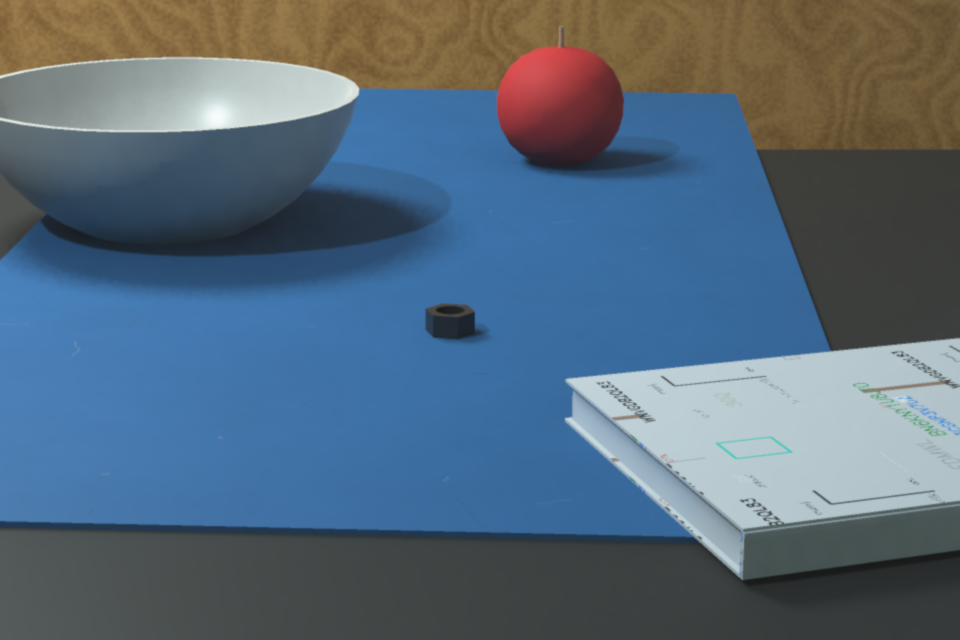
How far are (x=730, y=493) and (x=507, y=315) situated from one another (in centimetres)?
22.5

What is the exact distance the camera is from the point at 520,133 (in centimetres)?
102.5

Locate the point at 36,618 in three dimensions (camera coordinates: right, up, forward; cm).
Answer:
(-11.4, -7.7, 54.8)

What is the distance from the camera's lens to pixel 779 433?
637 mm

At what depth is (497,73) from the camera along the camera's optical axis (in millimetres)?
1438

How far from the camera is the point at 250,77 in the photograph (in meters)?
0.989

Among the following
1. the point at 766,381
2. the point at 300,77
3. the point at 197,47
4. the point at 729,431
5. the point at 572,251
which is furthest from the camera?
the point at 197,47

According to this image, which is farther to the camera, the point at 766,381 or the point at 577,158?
the point at 577,158

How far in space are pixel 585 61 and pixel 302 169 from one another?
0.642 ft

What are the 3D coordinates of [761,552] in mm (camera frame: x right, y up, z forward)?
(75, -62, 569)

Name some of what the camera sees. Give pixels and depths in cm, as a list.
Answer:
- nut [450, 321]: 77.1 cm

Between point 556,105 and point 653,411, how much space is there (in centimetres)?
38.0

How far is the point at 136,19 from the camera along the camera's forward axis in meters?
1.420

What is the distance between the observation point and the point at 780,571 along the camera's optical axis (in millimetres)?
573

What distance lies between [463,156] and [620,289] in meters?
0.246

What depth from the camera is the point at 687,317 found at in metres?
0.801

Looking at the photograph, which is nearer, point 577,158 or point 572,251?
point 572,251

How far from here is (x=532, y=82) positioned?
3.337 ft
